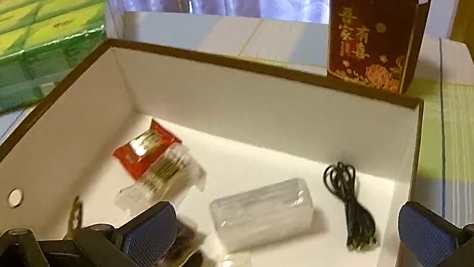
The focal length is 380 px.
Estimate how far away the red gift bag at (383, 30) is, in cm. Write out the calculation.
Actual span ≈ 11.0 cm
Edge pixels: (330, 18), (421, 40)
Span in the image = √((421 - 330)² + (40 - 18)²) = 94 px
Distance from the camera = focal length × actual span / span in the image = 380 × 11.0 / 94 = 44.5 cm
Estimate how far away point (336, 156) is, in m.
0.384
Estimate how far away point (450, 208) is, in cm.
35.4
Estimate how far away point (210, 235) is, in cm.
34.2
